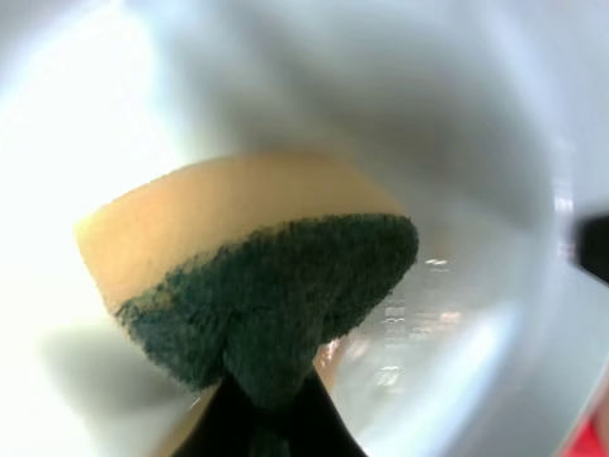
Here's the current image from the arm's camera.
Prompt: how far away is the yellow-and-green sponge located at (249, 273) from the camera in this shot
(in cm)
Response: 7.3 cm

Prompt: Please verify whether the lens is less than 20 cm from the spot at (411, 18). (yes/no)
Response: yes

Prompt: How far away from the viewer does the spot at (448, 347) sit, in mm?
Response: 125 mm

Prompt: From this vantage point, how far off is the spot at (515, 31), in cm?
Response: 10.3 cm

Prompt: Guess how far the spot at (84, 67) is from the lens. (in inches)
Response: 2.6 in

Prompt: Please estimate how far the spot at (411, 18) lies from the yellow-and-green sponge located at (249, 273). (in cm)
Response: 6.4 cm

